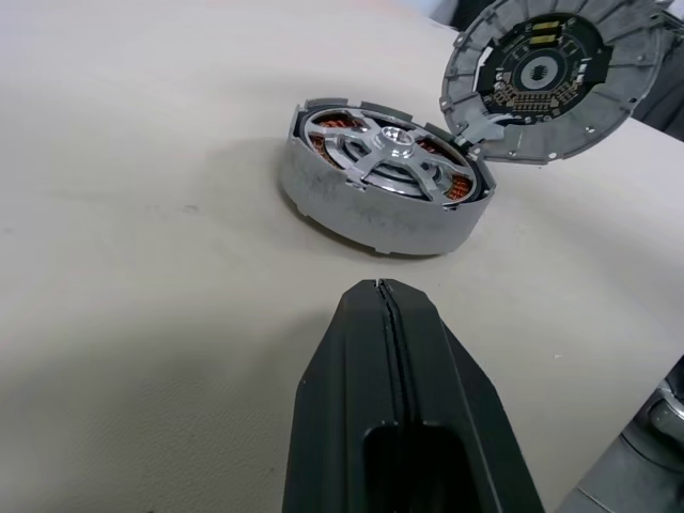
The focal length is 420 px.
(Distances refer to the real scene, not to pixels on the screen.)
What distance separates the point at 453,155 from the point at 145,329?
0.500 ft

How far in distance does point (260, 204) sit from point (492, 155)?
0.11 meters

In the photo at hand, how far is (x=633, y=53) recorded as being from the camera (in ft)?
0.50

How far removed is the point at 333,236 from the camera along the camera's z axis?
168 millimetres

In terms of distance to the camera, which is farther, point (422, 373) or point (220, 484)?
point (220, 484)

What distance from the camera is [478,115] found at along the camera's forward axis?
194mm

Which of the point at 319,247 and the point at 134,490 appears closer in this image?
the point at 134,490

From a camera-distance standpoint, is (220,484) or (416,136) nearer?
(220,484)

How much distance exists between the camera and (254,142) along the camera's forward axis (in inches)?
8.13

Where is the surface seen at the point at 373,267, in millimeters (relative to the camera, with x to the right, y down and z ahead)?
(12, 3, 160)

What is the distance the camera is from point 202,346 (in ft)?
0.36

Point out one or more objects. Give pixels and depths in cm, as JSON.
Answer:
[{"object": "motor housing", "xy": [374, 219], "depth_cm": 15.7}, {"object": "lid", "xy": [545, 70], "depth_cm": 17.3}, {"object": "spoked rotor", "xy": [390, 160], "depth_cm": 17.1}]

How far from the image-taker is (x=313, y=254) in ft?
0.51

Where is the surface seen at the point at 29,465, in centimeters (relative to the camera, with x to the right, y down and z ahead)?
(-6.2, 4.1, 8.1)

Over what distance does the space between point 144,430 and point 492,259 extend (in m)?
0.15

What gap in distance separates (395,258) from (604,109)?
0.330 feet

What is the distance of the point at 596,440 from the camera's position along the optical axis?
0.12 m

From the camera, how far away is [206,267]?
5.24 inches
